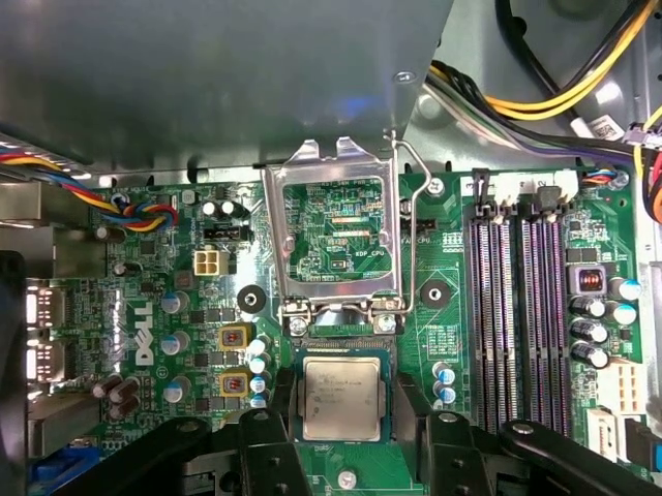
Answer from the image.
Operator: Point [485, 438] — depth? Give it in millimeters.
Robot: Approximately 114 mm.
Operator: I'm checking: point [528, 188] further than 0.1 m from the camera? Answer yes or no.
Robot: Yes.
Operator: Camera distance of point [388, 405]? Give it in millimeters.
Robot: Approximately 162 mm.
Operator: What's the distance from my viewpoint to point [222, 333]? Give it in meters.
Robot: Approximately 0.165 m.
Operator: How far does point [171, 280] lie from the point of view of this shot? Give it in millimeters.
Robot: Approximately 174 mm.
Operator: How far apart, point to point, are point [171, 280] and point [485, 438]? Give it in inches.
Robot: Approximately 5.2 in.
